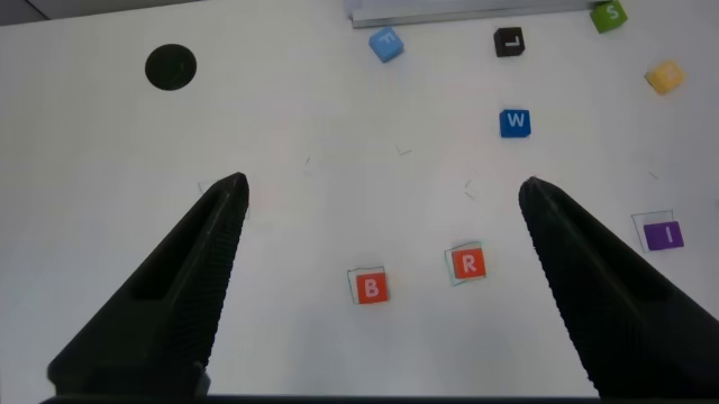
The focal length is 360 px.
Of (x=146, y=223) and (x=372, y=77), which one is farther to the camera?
(x=372, y=77)

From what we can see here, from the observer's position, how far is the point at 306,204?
15.85 inches

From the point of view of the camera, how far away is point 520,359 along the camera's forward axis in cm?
38.7

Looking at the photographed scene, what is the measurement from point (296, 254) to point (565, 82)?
38.6 cm

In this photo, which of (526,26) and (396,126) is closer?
(396,126)

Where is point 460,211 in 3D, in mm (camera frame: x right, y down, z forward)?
(122, 12, 411)

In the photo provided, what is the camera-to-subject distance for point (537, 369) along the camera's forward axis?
38.6cm

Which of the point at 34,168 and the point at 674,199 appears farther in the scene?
the point at 674,199

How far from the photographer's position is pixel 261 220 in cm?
39.7

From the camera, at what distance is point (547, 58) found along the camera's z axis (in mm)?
447

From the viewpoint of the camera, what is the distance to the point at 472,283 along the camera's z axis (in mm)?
398

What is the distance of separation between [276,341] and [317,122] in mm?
244

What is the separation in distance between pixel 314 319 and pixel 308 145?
19.1 centimetres

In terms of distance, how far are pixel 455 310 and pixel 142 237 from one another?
347 mm

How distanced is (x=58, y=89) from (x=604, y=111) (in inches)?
25.42

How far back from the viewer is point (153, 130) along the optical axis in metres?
0.407

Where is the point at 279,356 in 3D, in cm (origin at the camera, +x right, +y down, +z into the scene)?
(-7.6, 16.2, 37.5)

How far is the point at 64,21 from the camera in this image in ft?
1.384

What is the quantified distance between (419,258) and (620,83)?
338 mm

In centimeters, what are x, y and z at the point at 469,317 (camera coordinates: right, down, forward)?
(12.6, 12.6, 39.2)

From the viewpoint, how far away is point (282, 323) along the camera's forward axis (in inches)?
14.98
